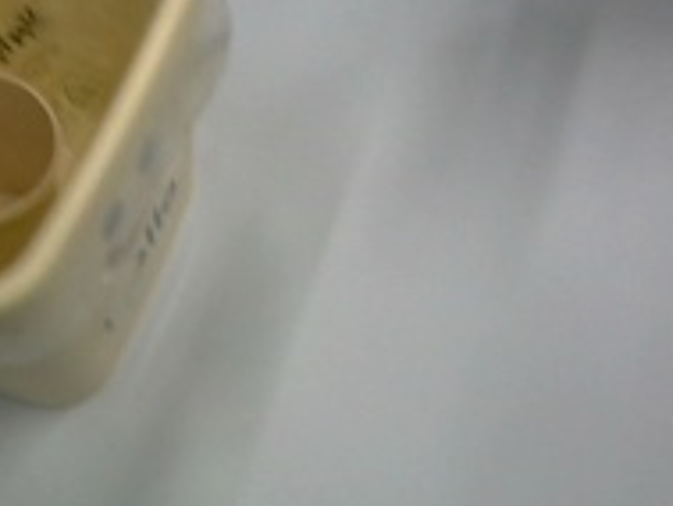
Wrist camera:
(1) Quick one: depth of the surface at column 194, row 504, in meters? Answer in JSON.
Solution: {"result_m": 0.319}
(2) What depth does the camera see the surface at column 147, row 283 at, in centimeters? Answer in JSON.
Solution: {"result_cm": 33.8}
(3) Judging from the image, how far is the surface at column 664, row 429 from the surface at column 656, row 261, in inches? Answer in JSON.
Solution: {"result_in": 3.2}
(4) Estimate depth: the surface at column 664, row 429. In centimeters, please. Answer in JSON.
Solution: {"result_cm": 35.9}
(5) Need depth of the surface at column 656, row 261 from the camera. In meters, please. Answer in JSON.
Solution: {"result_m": 0.392}
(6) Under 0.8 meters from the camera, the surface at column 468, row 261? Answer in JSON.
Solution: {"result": true}
